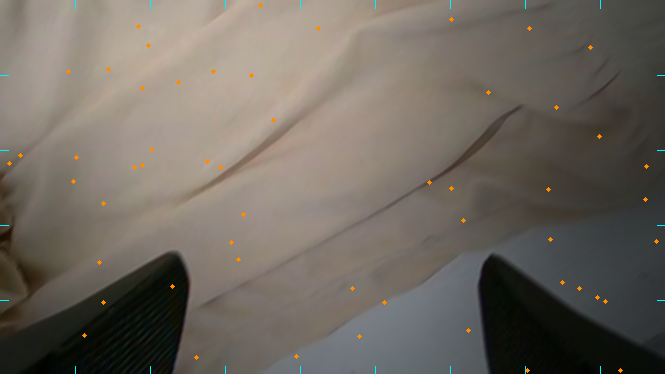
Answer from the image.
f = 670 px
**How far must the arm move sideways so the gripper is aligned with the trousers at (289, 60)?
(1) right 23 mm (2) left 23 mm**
(2)

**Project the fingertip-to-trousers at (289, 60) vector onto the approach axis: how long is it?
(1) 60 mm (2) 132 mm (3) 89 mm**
(2)

